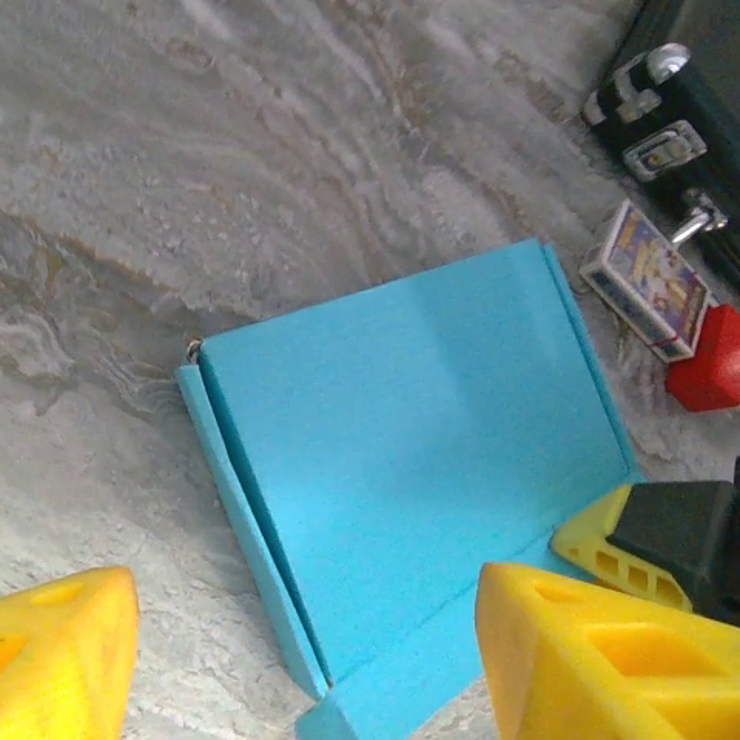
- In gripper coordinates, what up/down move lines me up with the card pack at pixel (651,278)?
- down by 3.5 cm
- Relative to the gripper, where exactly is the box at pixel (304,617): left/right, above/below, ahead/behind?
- right by 0.1 cm; down by 10.0 cm; forward by 8.7 cm
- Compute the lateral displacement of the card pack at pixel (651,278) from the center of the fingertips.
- right by 21.1 cm
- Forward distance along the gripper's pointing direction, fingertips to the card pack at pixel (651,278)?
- 28.7 cm
